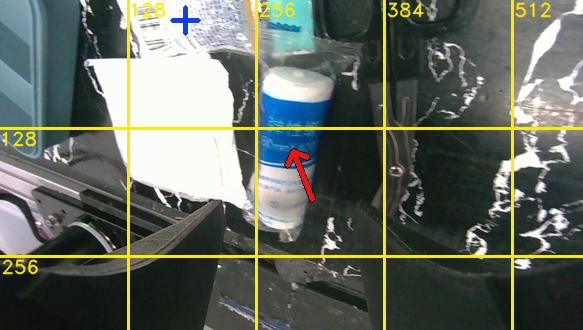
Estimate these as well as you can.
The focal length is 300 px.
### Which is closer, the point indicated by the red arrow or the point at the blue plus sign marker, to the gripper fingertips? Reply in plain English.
Should be the point indicated by the red arrow.

